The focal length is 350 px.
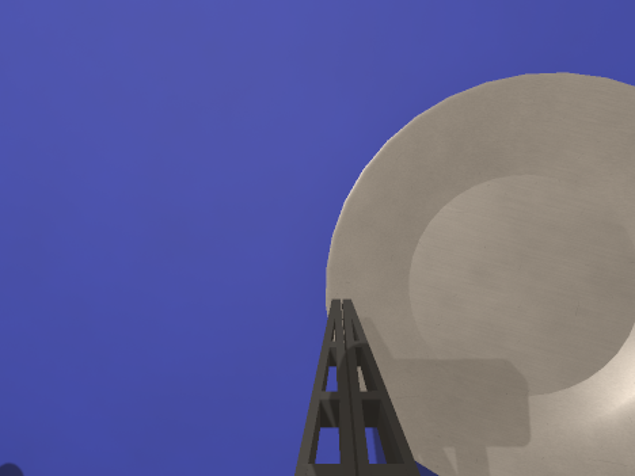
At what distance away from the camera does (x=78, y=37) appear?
8.76 inches

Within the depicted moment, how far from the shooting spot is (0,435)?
0.23 meters

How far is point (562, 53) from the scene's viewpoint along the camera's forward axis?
0.630ft

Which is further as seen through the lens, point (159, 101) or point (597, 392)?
point (159, 101)

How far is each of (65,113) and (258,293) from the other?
16.6cm

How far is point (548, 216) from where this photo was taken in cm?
18.9

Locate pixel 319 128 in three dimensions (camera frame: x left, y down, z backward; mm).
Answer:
(-1, -64, -207)

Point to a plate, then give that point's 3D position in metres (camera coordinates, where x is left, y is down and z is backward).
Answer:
(520, 285), at (-0.111, 0.026, -0.191)

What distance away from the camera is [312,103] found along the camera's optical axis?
0.21 metres

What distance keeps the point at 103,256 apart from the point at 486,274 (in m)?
0.23

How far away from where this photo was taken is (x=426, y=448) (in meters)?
0.18

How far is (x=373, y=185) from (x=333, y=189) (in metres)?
0.03

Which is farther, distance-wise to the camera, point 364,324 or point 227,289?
point 227,289

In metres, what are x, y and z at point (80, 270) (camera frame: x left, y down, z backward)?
(0.149, 0.021, -0.223)

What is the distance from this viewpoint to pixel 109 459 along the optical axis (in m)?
0.22

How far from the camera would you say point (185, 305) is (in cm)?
21.6

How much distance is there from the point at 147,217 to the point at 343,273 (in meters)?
0.13
